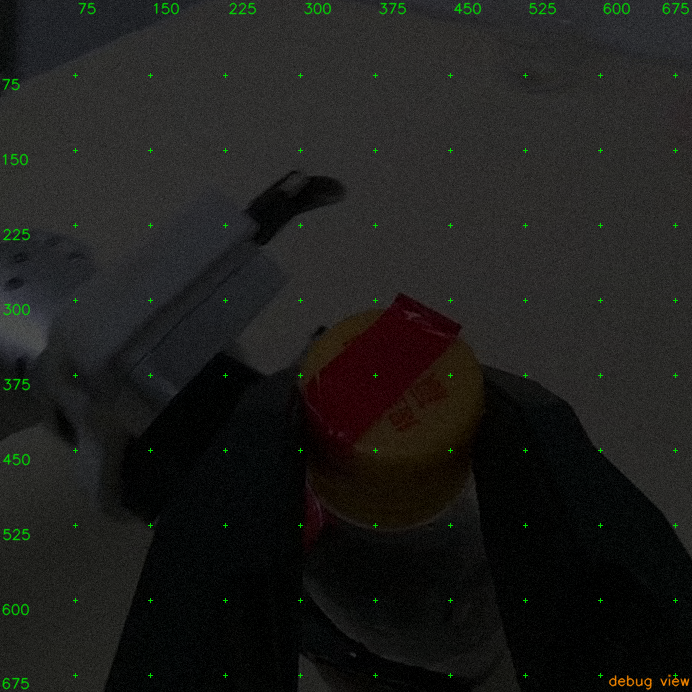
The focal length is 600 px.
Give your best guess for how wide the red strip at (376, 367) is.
I'd say 1.1 cm.
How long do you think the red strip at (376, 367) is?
Looks like 2.5 cm.
